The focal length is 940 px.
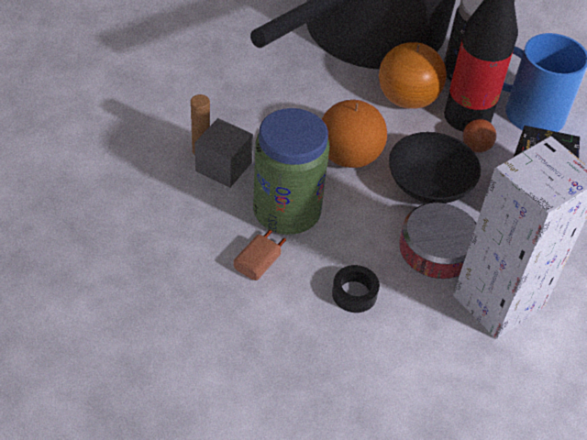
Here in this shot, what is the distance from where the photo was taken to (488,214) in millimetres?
882

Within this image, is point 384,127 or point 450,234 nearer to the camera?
point 450,234

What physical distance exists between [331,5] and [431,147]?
0.208m

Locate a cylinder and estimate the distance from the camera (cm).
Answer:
(199, 117), 105.5 cm

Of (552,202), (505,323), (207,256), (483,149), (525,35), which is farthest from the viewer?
(525,35)

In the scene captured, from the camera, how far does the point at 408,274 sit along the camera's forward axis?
1.012 m

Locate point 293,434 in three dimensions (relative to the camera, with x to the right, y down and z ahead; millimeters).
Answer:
(0, 202, 884)

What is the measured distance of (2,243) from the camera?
1.007 meters

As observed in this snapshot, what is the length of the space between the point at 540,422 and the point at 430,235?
0.734ft

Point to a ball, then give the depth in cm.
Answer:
(480, 136), 110.7 cm

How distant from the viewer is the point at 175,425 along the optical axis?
88.2 cm

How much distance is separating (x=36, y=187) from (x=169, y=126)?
0.177 metres

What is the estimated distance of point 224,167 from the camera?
3.465 ft

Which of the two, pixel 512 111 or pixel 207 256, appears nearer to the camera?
pixel 207 256

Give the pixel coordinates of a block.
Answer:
[224,152]

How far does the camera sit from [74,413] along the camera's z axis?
88.4 cm

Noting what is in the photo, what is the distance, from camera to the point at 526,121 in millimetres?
1153

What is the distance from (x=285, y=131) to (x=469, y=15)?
0.317 metres

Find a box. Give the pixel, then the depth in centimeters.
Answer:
(523,236), 85.3 centimeters

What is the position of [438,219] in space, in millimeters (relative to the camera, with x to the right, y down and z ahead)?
(158, -1, 1019)

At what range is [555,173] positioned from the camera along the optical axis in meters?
0.842
